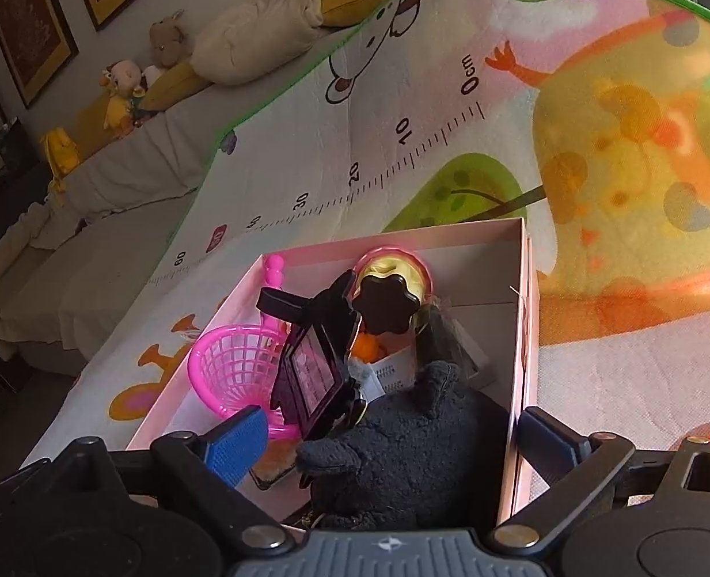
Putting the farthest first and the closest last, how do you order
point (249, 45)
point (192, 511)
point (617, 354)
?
point (249, 45) > point (617, 354) > point (192, 511)

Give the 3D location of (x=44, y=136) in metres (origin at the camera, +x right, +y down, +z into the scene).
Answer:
(-1.552, -0.767, 1.623)

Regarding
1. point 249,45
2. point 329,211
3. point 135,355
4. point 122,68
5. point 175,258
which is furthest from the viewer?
point 122,68

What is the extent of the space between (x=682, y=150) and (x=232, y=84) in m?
1.107

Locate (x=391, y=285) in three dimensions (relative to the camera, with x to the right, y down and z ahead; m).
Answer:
(0.020, -0.001, 0.236)

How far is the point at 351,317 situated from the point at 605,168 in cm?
22.4

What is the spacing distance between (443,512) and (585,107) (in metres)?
0.306

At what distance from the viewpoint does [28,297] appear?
1292mm

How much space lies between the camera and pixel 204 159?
1285mm

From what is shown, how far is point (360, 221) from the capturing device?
0.476 metres

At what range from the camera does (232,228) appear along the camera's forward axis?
2.261ft

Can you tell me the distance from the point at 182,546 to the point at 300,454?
93 millimetres

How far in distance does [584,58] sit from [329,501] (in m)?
0.358

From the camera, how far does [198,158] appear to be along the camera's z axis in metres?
1.295

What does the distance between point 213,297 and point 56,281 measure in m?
1.156

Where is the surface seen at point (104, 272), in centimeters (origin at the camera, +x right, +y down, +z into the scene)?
(-68.1, -5.1, 102.4)

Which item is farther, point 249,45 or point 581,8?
point 249,45

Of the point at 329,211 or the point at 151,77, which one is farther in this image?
the point at 151,77

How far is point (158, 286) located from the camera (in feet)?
2.382

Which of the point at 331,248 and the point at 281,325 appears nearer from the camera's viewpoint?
the point at 281,325

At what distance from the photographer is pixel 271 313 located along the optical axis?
0.811 feet

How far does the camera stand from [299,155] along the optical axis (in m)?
0.634

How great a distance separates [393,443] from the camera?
0.491ft
